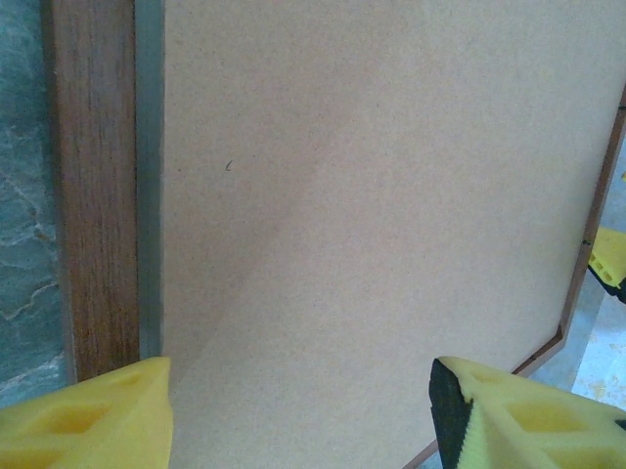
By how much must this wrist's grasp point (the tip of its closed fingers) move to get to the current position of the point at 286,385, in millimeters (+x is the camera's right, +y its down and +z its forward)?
(-10, 24, 56)

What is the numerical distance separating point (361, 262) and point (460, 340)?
13.1 centimetres

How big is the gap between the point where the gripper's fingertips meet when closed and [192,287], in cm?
4.4

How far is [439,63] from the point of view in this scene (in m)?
0.161

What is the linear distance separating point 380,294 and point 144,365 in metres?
0.115

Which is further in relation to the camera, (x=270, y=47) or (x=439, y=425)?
(x=270, y=47)

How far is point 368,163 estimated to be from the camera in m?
0.148

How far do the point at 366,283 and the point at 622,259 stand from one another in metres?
0.342

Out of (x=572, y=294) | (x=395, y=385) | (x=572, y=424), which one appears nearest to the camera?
(x=572, y=424)

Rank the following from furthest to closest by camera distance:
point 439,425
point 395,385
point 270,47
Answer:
point 395,385
point 270,47
point 439,425

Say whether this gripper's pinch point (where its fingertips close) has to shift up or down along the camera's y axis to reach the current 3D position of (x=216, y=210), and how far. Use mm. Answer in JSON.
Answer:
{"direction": "up", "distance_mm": 42}

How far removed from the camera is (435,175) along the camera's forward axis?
0.594ft

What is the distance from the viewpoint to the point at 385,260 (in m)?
0.172

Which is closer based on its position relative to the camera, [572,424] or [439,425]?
[572,424]

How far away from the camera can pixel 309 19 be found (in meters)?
0.115

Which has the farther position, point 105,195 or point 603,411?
point 105,195

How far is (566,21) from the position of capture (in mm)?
233

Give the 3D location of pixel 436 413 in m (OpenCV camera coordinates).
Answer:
(0.030, 0.041, 0.088)

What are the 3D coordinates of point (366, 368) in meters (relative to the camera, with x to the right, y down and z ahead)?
(0.028, 0.064, 0.185)

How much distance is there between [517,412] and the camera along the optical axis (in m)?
0.069

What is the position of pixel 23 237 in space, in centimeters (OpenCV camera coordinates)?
(-6.7, 0.1, 8.9)

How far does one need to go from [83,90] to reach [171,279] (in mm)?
51

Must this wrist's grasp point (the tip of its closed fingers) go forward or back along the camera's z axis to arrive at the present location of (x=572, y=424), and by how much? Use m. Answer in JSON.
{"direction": "back", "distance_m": 0.030}

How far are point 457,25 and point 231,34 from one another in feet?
0.363

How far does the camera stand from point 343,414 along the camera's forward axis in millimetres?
183

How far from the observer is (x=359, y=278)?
0.535 ft

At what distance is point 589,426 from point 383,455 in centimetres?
18.8
